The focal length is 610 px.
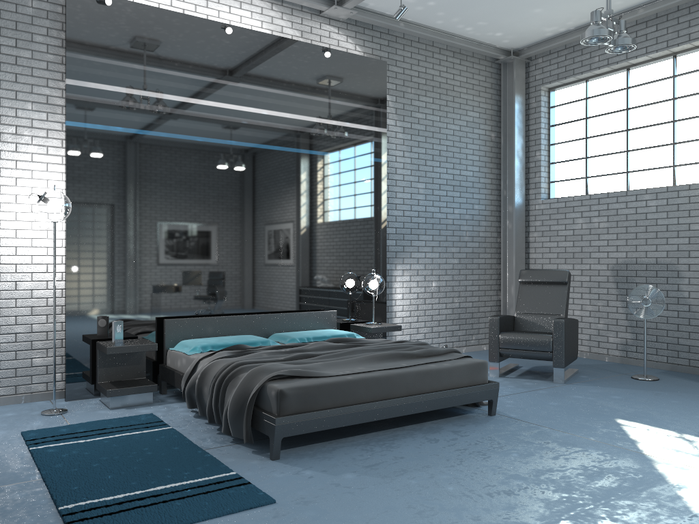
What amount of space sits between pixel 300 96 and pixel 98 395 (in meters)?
3.52

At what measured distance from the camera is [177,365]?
16.9 ft

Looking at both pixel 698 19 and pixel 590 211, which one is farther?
pixel 590 211

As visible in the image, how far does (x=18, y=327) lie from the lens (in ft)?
16.5

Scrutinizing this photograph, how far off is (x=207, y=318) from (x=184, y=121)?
1860mm

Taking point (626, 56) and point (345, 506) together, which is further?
point (626, 56)

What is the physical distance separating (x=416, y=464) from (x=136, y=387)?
100 inches

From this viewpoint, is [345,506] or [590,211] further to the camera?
[590,211]

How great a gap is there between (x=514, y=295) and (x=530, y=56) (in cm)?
314

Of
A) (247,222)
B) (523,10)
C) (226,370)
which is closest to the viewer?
(226,370)

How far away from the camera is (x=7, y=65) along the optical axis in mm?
4974

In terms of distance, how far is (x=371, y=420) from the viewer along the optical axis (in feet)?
13.0

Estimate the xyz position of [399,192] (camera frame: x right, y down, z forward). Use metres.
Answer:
(0.60, -0.83, 7.29)

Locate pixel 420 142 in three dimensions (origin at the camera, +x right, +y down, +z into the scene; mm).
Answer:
(872, -1479, 7473)

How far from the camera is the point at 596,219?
7324 millimetres

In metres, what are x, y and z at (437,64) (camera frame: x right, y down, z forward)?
(1.12, -2.50, 7.64)

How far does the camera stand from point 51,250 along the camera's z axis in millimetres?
5162

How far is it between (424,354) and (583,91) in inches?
190

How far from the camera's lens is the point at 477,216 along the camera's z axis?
8.03 meters

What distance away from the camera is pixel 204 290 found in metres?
5.76

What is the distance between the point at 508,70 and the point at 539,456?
5.96 m

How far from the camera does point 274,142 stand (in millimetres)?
6186

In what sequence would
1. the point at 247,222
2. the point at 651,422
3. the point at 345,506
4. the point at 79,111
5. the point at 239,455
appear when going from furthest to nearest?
the point at 247,222 > the point at 79,111 > the point at 651,422 > the point at 239,455 > the point at 345,506
